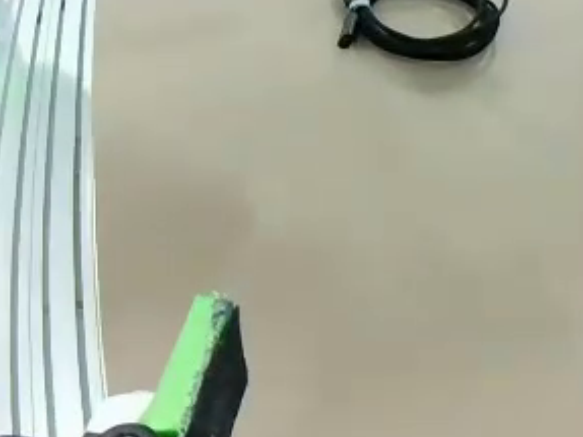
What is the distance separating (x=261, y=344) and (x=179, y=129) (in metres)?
0.192

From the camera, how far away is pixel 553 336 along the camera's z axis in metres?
0.416

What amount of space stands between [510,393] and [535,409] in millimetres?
17

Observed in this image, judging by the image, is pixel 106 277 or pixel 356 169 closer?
pixel 106 277

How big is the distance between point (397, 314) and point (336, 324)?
37mm

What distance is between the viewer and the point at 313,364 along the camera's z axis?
41.1 centimetres

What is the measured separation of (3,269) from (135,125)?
8.32 inches

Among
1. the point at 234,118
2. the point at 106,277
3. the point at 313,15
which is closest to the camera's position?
the point at 106,277

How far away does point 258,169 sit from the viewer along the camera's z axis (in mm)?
509

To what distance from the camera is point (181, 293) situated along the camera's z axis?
0.444 meters

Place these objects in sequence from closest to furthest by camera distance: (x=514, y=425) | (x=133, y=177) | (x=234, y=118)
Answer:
(x=514, y=425), (x=133, y=177), (x=234, y=118)

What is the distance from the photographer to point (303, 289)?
0.445m

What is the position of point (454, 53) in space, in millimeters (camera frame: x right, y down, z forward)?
(131, -134, 577)

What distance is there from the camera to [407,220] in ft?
1.566

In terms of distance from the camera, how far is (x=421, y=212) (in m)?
0.482

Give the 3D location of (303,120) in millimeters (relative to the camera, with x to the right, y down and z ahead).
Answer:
(8, -72, 541)

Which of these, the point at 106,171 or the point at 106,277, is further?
the point at 106,171

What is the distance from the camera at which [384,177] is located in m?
0.503

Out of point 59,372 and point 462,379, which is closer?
point 462,379

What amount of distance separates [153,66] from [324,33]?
0.148 meters

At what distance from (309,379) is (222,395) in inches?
11.35

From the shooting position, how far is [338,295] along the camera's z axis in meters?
0.441

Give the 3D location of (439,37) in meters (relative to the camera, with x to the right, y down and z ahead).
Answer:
(0.119, -0.147, 0.577)
